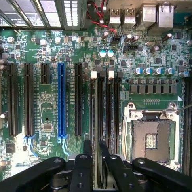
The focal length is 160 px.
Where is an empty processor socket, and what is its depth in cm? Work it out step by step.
Position in the image: (152, 136)
Opposite edges: (128, 133), (179, 133)
Apparent size = 179 - 128 = 51 px
True size ≈ 7.0 cm
Depth = focal length * true size / apparent size = 160 * 7.0 / 51 = 22.0 cm
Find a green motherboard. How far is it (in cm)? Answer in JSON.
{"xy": [55, 46], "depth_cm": 20.0}
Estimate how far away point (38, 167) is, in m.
0.094
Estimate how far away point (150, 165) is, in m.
0.098
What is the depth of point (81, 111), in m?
0.202
